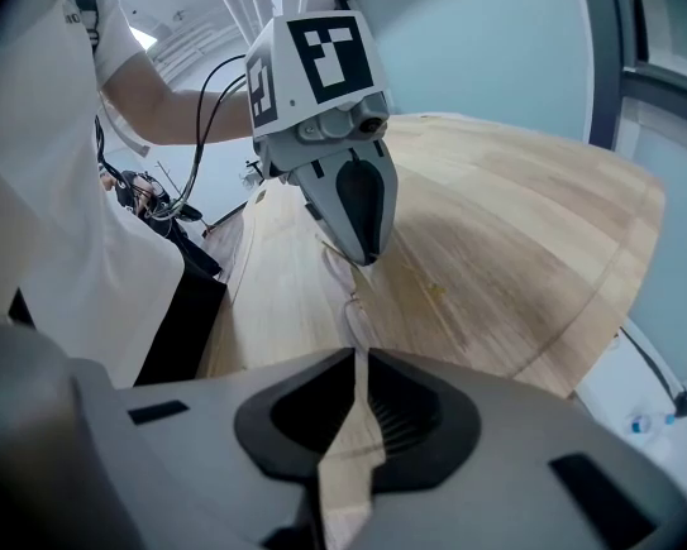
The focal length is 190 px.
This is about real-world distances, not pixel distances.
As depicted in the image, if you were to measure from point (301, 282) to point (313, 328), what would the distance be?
0.064 meters

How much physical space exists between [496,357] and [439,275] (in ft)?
0.262

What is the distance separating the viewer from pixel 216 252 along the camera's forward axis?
93.62 inches

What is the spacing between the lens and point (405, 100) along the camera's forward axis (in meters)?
0.909

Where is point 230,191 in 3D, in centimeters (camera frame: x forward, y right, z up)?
(282.0, -194.5, 137.0)

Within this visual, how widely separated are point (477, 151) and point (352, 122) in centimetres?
29.5

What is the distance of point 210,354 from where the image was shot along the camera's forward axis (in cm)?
21.2

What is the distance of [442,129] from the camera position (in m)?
0.366

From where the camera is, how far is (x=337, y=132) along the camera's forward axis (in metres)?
0.107

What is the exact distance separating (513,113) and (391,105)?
0.988 metres

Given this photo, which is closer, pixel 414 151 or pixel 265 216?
pixel 414 151

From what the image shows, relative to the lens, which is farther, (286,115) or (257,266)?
(257,266)

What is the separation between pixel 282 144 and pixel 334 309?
0.467ft

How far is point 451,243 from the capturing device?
166 mm

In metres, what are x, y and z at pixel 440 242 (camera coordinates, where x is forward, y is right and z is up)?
(0.172, 0.097, 0.032)

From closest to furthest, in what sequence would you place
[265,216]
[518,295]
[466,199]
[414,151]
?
[518,295], [466,199], [414,151], [265,216]

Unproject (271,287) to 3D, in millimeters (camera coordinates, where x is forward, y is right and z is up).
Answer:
(240, -93, -17)

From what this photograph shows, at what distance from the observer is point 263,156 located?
4.90 inches

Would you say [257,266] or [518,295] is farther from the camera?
[257,266]

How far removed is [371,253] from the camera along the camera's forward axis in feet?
0.561

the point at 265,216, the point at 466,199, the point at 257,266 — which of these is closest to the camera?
the point at 466,199

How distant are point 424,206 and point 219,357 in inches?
12.34

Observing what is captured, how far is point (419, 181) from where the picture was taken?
25.5 cm
